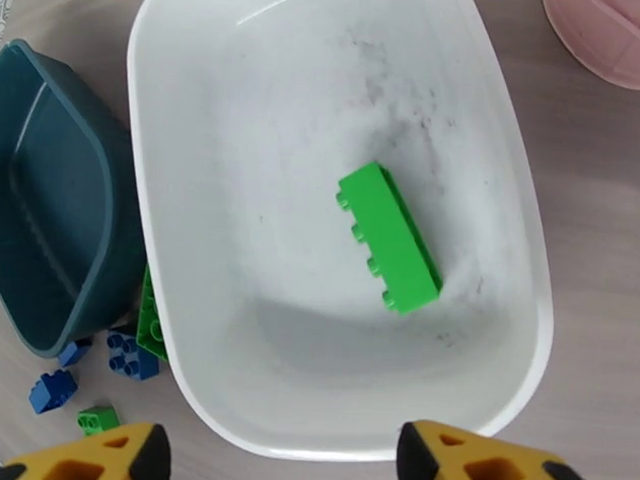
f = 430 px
Sweeping the green lego brick at (384,225) closer to the big blue brick at (55,389): fingers go on which side of the green lego brick at (384,225), left or right, in the camera view?
Answer: right
Would the big blue brick at (55,389) be on the right or left hand side of a person looking over the camera's shoulder?
Answer: left
If the photo is rotated 90 degrees clockwise, which ends up farther left: the green lego brick at (384,225) or the small green brick at (94,420)?
Answer: the small green brick
Which is horizontally closer to the image's left edge, the green lego brick at (384,225) or the small green brick at (94,420)?
Answer: the small green brick
If I tell someone to run a cable straight from the camera to one object, which needs less cable, the small green brick at (94,420) or the green lego brick at (384,225)?
Answer: the green lego brick
